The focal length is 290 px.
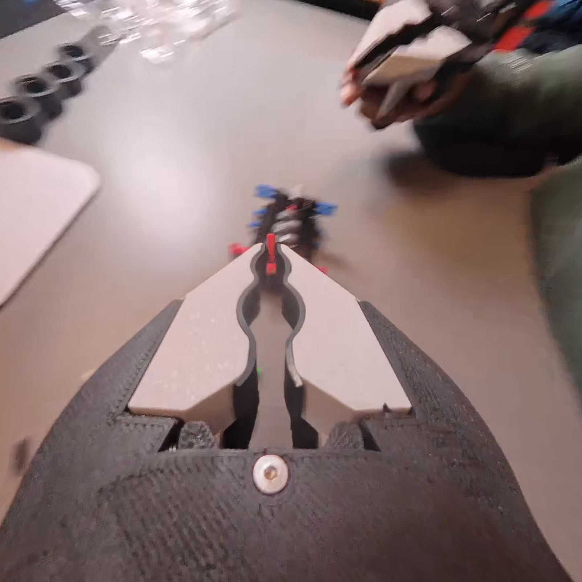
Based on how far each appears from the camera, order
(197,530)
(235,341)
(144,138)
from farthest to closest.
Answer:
1. (144,138)
2. (235,341)
3. (197,530)

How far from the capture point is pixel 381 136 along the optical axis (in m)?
0.38

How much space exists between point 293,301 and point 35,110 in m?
0.34

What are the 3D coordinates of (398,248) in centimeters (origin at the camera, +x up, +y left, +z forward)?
(4.4, -10.7, 30.3)

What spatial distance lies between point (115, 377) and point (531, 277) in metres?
0.39

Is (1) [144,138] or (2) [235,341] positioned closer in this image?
(2) [235,341]

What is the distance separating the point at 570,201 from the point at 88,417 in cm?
43.2

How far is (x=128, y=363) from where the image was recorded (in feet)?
0.24

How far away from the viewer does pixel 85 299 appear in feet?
0.70

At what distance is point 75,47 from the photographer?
0.32 metres

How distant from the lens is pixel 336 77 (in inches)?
16.89

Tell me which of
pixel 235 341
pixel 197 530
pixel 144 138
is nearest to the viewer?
pixel 197 530

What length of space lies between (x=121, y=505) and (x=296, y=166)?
33.2 centimetres

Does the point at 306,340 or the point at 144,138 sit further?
the point at 144,138

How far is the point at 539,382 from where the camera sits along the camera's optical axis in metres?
0.27

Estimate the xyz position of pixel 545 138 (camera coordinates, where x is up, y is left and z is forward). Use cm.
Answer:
(19.7, -32.4, 38.7)

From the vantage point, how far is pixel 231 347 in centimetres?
7.9

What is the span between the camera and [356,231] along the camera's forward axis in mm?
302

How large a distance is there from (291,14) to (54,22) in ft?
1.22

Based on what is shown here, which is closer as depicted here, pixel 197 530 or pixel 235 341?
pixel 197 530

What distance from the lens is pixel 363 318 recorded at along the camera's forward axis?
0.301 ft

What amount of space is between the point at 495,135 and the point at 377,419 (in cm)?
46.6

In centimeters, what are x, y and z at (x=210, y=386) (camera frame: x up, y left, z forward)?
(-2.2, 1.9, 6.9)
